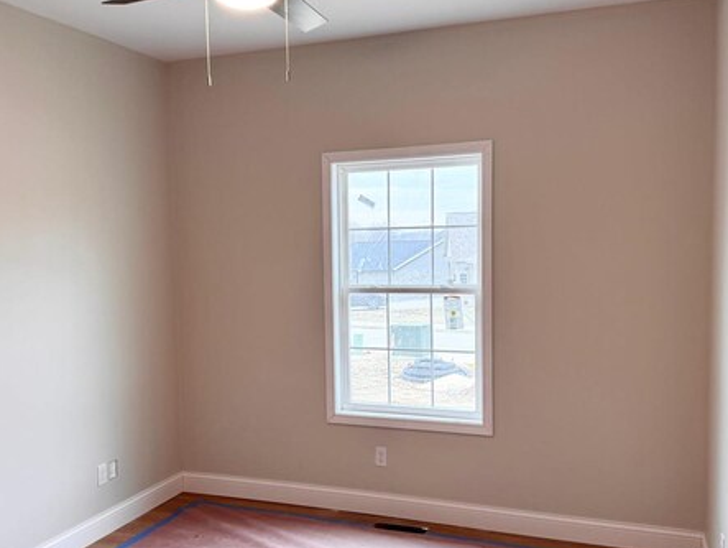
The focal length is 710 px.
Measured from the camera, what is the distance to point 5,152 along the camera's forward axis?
311 cm

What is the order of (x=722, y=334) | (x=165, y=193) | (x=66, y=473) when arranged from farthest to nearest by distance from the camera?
(x=165, y=193), (x=66, y=473), (x=722, y=334)

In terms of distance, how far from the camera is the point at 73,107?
349cm

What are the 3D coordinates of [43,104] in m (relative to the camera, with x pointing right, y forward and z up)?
(-1.51, 3.31, 0.80)

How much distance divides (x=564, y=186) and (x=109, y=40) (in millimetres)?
2451

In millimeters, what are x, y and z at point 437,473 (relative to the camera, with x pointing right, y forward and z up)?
(395, 3796, -1069)

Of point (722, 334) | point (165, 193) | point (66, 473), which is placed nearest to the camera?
point (722, 334)

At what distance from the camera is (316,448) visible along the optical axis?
403 centimetres

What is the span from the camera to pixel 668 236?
10.9 feet

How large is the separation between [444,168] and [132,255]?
1780mm

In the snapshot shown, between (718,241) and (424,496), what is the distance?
1.94 m

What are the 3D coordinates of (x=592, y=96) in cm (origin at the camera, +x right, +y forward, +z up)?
(108, 344, 84)

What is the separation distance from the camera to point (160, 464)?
414cm

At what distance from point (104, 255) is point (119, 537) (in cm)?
148

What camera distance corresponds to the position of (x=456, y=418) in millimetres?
3786

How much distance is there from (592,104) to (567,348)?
46.1 inches

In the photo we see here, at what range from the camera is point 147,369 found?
403cm

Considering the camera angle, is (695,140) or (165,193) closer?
(695,140)

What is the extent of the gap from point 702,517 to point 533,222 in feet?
5.22

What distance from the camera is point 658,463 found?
3.40 metres

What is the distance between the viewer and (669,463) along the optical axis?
3.39 metres

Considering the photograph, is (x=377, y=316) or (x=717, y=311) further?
(x=377, y=316)

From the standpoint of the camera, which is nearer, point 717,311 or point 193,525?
point 717,311
